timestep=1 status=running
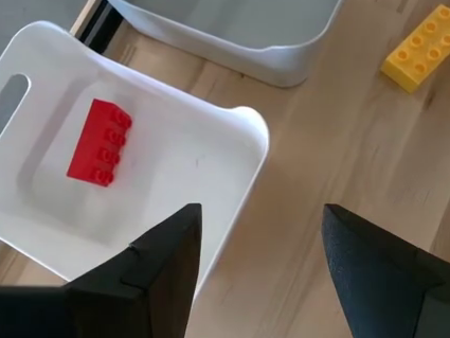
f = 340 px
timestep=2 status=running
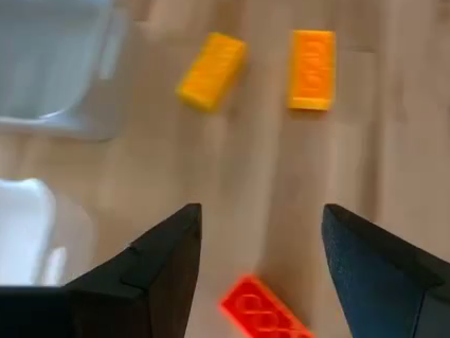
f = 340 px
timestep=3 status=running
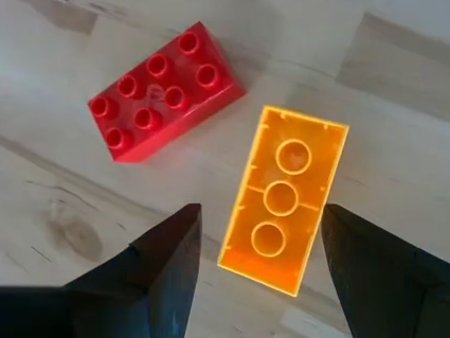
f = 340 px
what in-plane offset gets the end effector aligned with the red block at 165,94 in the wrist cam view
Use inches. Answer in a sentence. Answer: The end effector points straight at the red block at 165,94 after shifting 1.6 inches to the left and 1.3 inches up.
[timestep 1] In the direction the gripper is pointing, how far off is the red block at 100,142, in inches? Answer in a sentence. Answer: Ignoring sideways offset, the red block at 100,142 is ahead of the fingertips along the gripper's pointing direction by 6.1 inches.
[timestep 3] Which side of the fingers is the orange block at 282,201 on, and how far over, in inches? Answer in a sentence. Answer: Measured sideways from the fingers, the position of the orange block at 282,201 is 0.3 inches to the right.
